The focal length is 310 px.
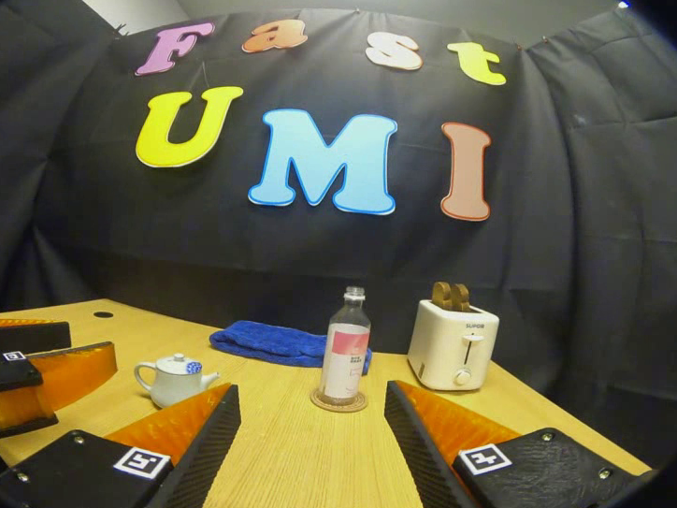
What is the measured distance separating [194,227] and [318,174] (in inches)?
13.48

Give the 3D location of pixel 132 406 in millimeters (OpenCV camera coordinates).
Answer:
(-249, 215, 253)

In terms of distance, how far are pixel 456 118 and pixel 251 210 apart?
651mm

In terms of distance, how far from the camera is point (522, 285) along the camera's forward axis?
690 mm

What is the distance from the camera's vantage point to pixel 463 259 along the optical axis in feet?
2.292

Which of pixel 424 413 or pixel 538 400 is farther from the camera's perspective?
pixel 538 400

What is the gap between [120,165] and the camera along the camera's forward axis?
2.192 feet

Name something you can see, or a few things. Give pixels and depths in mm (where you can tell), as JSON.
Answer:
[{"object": "teapot", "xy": [174, 379], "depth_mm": 271}, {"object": "clear water bottle", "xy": [345, 348]}, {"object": "white toaster", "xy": [453, 344], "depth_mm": 447}, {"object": "round coaster", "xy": [353, 406], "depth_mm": 374}]

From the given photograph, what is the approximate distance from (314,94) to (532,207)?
0.714m

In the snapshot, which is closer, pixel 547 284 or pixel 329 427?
pixel 329 427

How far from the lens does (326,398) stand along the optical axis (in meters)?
0.374

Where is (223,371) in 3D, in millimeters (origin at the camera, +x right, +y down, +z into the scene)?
(-192, 227, 438)

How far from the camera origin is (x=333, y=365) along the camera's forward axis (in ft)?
1.232

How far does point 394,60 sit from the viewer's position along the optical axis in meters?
0.754

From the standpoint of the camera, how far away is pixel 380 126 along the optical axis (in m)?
0.720

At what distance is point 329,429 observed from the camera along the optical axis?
0.309 metres

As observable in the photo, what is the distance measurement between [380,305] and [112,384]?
22.60 inches

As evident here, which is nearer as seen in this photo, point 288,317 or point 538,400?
point 538,400
